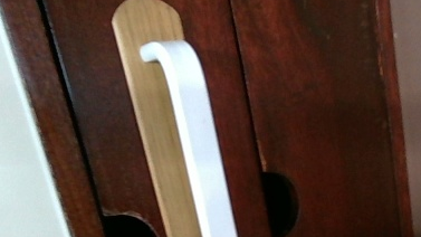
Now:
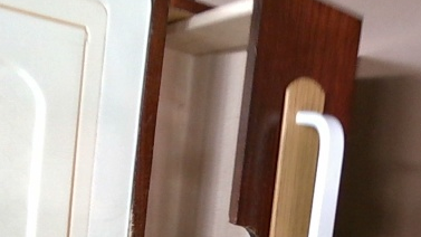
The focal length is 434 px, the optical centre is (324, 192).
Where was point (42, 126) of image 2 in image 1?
out of view
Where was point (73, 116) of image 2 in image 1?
out of view
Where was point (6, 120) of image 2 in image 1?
out of view
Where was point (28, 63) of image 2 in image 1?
out of view
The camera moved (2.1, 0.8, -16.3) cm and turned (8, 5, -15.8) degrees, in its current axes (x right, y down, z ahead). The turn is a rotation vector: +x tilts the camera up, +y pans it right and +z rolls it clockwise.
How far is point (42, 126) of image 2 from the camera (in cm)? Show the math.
Same point in image 1: out of view, so can't triangulate
Estimated depth ≈ 29.2 cm
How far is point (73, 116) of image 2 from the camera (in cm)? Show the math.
Same point in image 1: out of view, so can't triangulate
Estimated depth ≈ 30.2 cm
